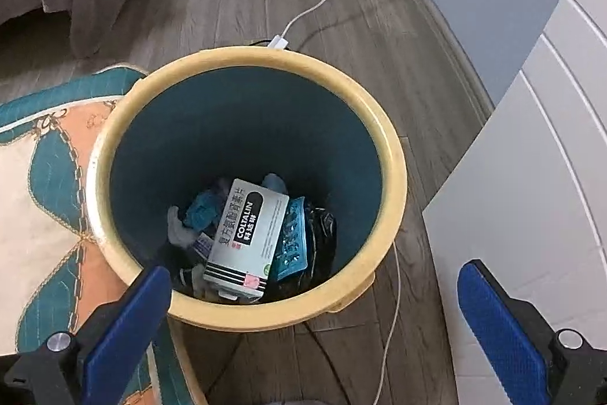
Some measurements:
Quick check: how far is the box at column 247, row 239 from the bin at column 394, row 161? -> That's roughly 198 millimetres.
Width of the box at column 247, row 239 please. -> roughly 71 millimetres
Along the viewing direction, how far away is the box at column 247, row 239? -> Around 394 millimetres.
